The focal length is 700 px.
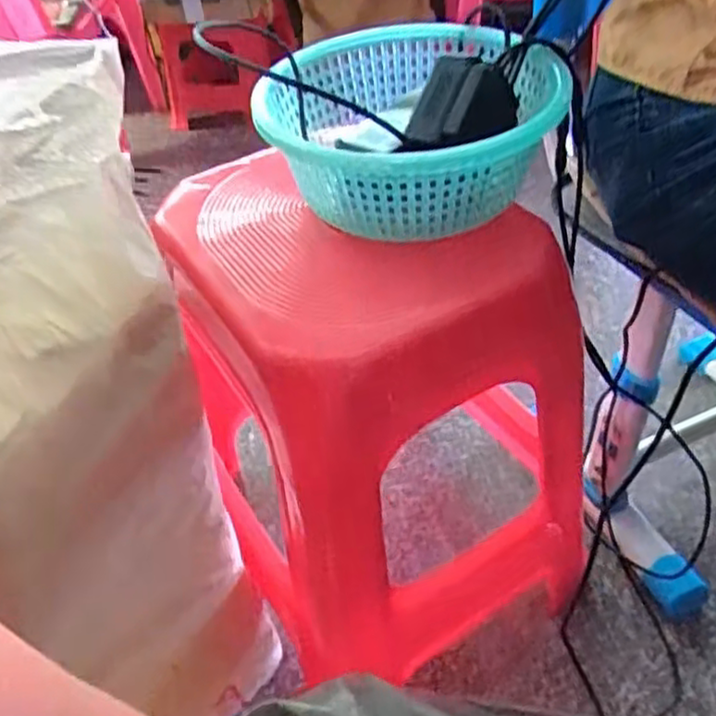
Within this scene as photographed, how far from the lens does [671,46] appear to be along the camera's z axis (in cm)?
52.0

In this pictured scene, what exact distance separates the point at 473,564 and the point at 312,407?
262mm

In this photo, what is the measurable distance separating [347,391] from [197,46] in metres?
1.449

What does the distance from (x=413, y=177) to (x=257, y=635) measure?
1.649 feet

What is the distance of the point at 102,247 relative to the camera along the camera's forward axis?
40.6cm

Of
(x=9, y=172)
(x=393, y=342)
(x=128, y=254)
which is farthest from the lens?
(x=393, y=342)

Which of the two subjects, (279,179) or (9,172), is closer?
(9,172)

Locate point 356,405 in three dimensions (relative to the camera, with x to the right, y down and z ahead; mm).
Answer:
(-1, 34, 501)

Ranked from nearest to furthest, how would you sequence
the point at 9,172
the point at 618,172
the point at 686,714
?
the point at 9,172, the point at 618,172, the point at 686,714

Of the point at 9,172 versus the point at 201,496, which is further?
the point at 201,496

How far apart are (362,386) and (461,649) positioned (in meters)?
0.478

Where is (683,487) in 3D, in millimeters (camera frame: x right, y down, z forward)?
(427, 171, 924)

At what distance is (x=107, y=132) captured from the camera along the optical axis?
408mm

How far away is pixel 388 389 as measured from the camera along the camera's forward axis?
19.73 inches

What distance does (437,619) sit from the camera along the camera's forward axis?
665mm

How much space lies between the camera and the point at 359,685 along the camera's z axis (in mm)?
424

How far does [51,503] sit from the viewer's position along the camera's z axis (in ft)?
1.389

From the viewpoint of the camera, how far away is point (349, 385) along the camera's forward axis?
48.3 cm

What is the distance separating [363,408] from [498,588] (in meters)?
0.290

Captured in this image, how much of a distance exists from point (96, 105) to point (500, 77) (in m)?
0.297

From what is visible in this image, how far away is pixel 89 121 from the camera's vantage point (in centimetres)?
39.9

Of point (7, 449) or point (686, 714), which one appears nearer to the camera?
point (7, 449)

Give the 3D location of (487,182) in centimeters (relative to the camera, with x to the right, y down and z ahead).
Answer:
(9.3, -12.6, 50.4)
